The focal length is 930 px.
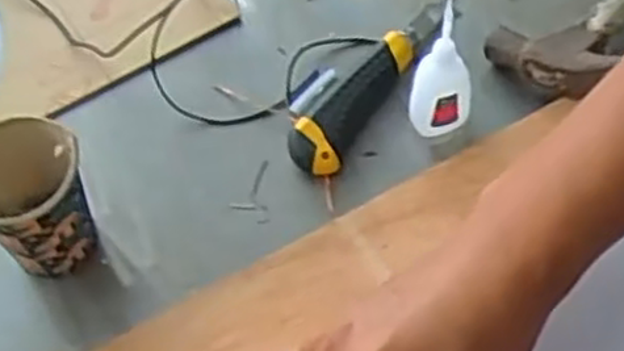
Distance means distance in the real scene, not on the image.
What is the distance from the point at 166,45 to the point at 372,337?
1.284ft

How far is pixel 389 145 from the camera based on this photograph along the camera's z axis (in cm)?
66.5

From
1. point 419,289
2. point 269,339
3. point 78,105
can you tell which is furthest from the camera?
point 78,105

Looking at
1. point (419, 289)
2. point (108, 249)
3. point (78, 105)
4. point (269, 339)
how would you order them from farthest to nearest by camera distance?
point (78, 105) > point (108, 249) > point (269, 339) > point (419, 289)

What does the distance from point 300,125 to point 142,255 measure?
0.462 ft

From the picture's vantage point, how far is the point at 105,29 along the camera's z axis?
738mm

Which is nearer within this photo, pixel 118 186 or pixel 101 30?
pixel 118 186

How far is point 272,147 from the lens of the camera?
0.66 m

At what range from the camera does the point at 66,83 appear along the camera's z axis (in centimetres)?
71.0

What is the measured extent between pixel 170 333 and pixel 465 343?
242 mm

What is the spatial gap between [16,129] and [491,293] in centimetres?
33.1

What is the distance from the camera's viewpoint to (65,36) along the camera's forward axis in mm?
734

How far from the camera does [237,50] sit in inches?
28.13

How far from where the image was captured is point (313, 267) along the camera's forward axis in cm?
59.6

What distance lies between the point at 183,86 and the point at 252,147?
0.257 ft

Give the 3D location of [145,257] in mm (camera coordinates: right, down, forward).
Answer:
(-113, 55, 625)

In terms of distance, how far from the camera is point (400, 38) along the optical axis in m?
0.69

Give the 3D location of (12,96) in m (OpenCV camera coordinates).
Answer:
(-0.229, -0.060, 0.704)

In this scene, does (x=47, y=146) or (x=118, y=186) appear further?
(x=118, y=186)

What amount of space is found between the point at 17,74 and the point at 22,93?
0.067 ft

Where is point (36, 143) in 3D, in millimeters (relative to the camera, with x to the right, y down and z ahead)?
(-176, -20, 588)

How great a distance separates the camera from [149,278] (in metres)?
0.62

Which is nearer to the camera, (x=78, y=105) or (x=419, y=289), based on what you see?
(x=419, y=289)
